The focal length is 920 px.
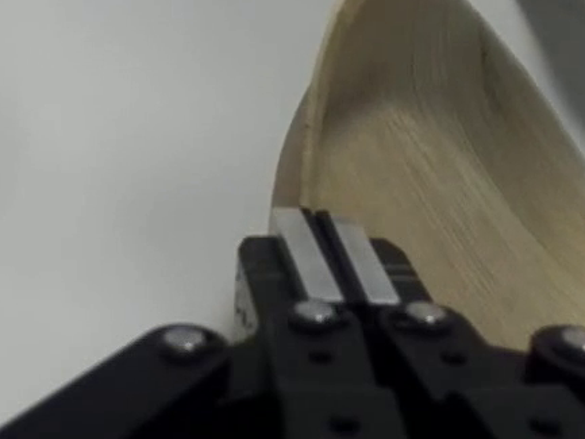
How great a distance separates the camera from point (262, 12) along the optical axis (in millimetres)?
323

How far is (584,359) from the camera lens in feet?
0.413

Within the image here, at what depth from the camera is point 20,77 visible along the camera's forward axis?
0.246m

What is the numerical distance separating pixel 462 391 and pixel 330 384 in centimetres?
1.5

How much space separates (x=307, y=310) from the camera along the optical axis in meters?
0.127

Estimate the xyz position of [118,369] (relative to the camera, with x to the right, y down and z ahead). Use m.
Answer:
(-0.022, 0.019, 0.113)

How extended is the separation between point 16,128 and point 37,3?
0.143 ft

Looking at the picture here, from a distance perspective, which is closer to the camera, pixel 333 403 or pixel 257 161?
pixel 333 403

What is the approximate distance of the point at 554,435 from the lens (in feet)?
0.345

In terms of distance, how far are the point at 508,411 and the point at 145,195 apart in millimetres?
169

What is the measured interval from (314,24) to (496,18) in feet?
0.379

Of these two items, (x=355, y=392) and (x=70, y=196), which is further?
(x=70, y=196)

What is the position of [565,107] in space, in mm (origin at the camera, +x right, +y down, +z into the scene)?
(117, -50, 430)

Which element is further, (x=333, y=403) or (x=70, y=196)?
(x=70, y=196)

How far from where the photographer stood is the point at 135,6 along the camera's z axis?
0.931 feet

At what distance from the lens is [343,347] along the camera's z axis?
121 mm

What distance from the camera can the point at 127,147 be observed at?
0.861 ft
